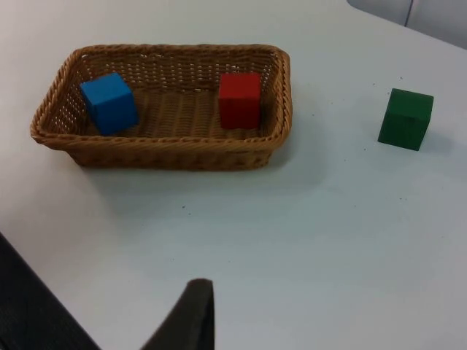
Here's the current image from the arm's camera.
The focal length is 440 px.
If the green cube at x=406, y=118 rested centered on top of the basket at x=168, y=149, would it hide the basket at x=168, y=149 from a camera looking straight down? Answer: no
Suppose you set the green cube at x=406, y=118 and the basket at x=168, y=149 one over the other. Which one could be fully concealed beneath the other, the basket at x=168, y=149 or the green cube at x=406, y=118? Answer: the green cube
Suppose a fan blew on the green cube at x=406, y=118 from the side that faces the centre of the picture. Which way would it get pushed, left or right? Answer: right
